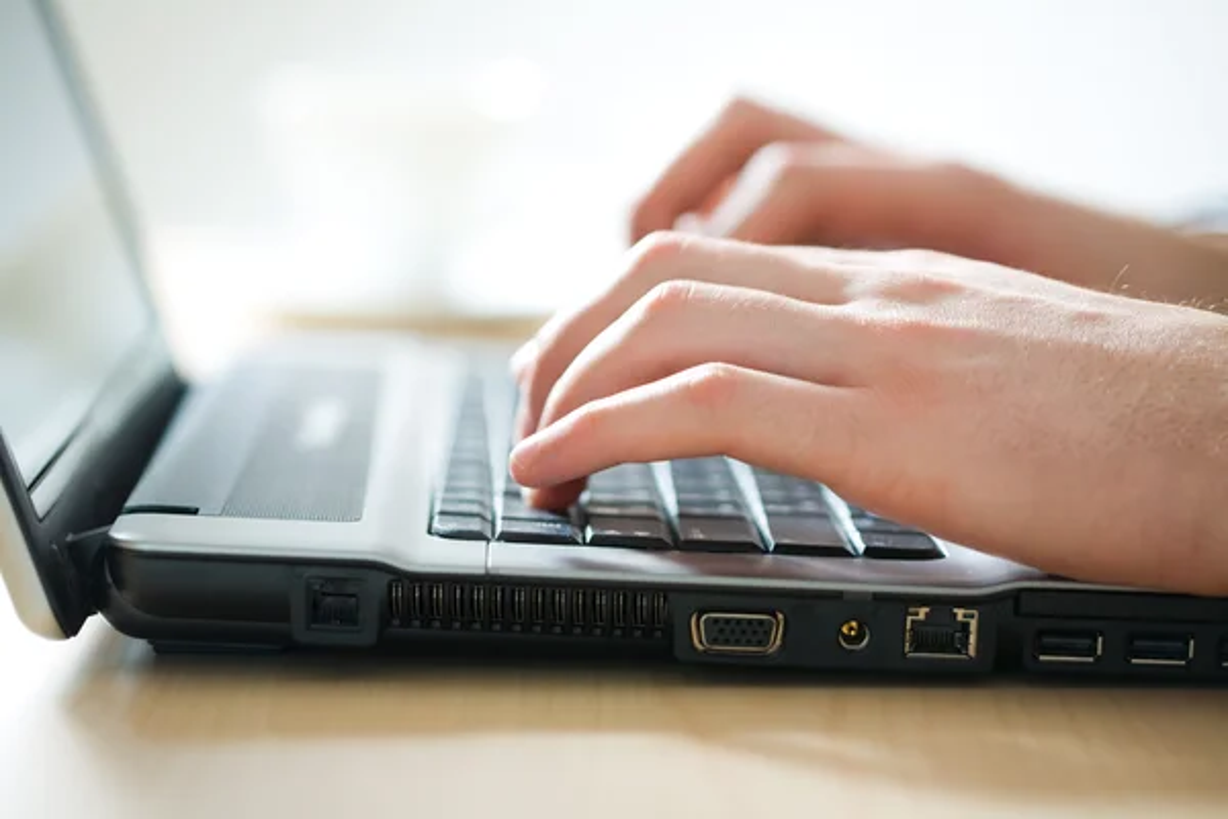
what length is the laptop side port panel at (836, 633)
Answer in centimetres.

6.2 cm

I'd like the real length of the ventilation grille, please. Answer in centimetres.

5.4 cm

